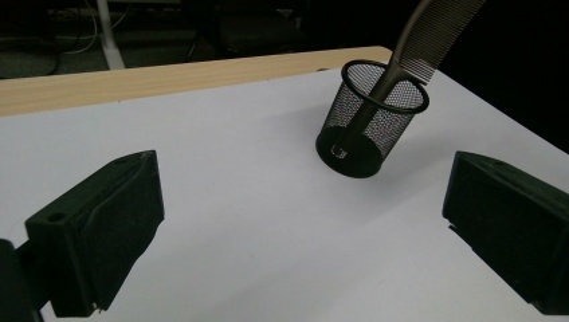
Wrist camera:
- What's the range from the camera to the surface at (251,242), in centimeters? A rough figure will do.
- 25 centimeters
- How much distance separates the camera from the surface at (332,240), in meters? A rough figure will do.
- 0.27 meters
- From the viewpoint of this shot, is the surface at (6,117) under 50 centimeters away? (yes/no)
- yes
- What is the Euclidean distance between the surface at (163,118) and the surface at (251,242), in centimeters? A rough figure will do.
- 18 centimeters
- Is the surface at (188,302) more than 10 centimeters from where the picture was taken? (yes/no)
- yes
